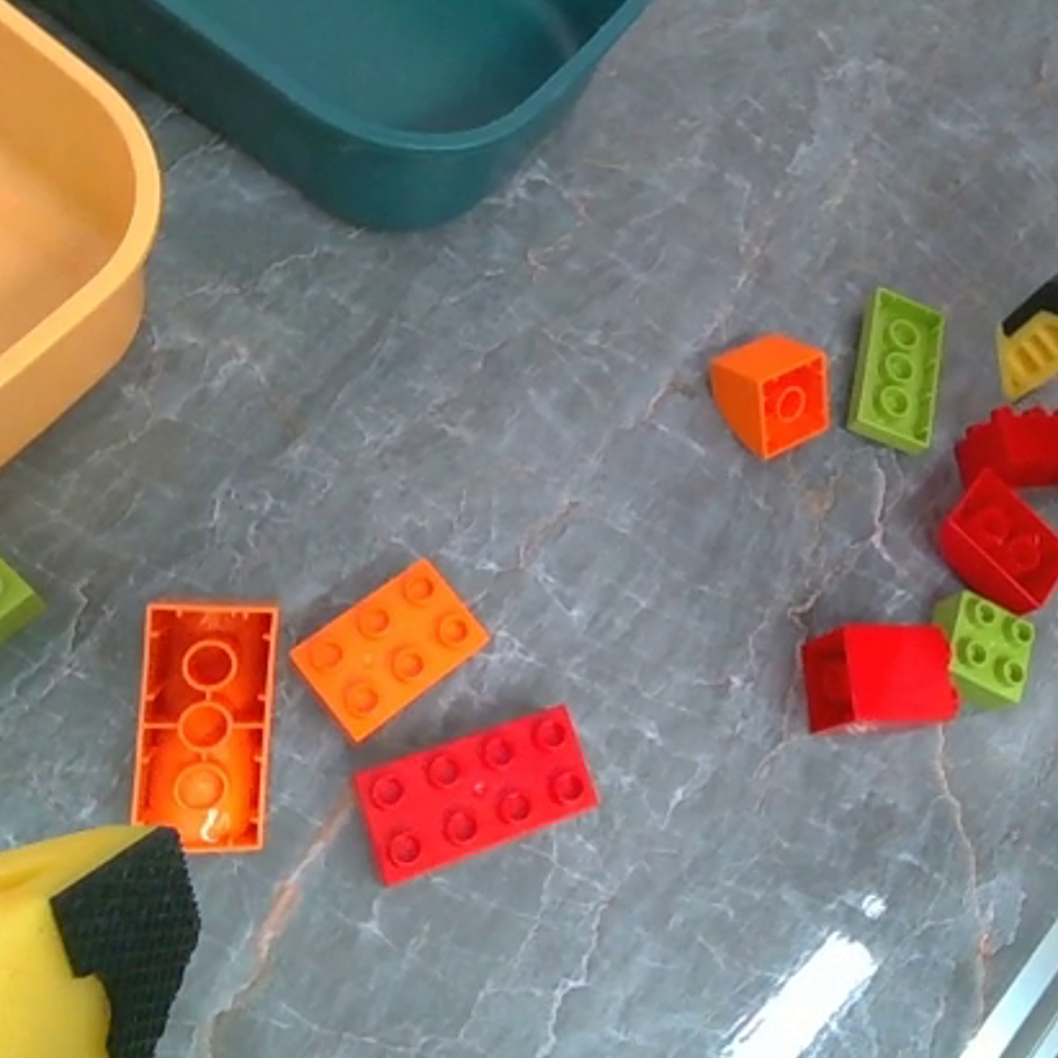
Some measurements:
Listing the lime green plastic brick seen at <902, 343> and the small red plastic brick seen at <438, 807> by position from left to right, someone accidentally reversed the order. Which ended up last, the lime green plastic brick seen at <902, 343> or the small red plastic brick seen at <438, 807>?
the small red plastic brick

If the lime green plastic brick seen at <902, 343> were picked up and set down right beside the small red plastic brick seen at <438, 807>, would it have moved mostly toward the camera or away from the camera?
toward the camera

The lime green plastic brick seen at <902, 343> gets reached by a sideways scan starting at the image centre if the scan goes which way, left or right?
right

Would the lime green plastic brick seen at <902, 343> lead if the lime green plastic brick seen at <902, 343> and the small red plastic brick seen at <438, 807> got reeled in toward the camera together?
no

